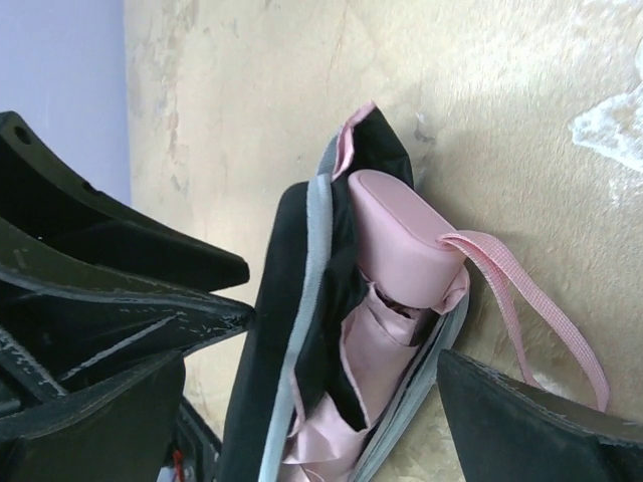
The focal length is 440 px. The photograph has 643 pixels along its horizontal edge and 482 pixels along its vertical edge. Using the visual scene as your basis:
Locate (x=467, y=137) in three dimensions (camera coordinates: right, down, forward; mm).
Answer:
(55, -39, 166)

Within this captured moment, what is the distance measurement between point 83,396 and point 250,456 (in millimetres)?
90

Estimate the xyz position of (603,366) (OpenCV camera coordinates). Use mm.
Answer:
(84, 37, 130)

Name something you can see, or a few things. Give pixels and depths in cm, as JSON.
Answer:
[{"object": "pale pink umbrella", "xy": [395, 245], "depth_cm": 14.0}]

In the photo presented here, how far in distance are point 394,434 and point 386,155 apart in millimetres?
116

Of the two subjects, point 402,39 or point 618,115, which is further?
point 402,39

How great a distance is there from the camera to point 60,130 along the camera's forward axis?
27.44 inches

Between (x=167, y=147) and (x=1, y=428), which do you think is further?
(x=167, y=147)

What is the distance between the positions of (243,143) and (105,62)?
541 mm

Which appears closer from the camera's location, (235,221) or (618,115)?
(618,115)

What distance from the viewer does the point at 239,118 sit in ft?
1.122

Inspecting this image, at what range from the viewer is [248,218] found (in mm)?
337

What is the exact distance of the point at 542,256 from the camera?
5.66 inches

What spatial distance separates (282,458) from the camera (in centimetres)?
15.7

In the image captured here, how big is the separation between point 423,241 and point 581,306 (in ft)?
0.171

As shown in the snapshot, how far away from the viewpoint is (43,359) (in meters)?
0.156

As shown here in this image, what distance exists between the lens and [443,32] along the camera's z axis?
0.566ft

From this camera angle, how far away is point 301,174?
26.7 cm
